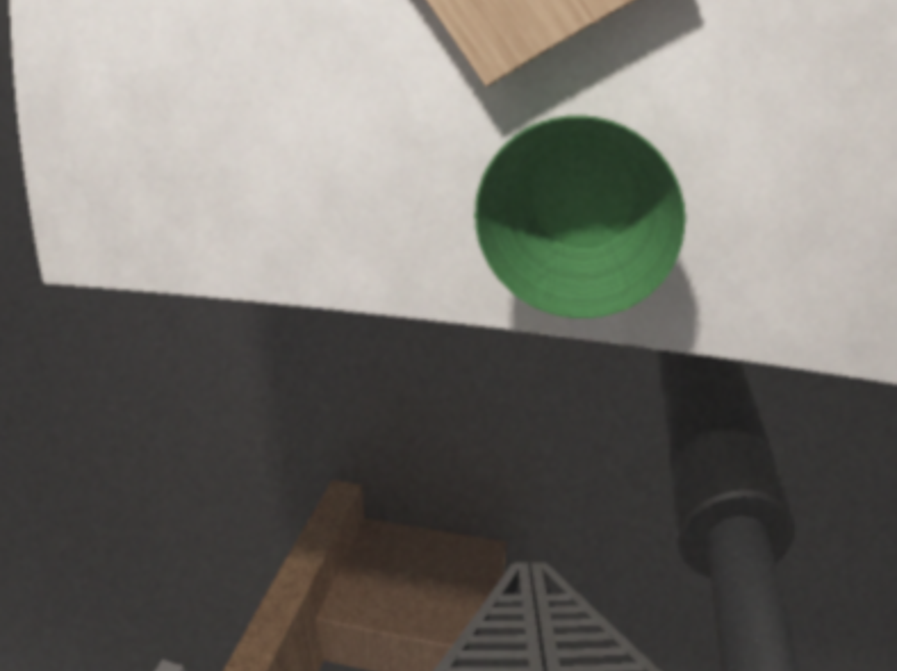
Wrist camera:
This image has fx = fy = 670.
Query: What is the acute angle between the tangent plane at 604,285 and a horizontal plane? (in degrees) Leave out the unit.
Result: 65
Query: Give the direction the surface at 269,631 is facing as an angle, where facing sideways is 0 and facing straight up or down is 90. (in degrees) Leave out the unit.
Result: 0
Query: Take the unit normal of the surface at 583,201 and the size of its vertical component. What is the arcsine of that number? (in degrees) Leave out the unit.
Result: 90
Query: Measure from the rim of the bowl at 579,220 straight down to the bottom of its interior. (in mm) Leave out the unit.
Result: 50
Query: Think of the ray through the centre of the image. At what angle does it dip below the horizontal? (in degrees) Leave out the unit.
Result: 62
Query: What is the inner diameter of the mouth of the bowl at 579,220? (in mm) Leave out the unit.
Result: 108
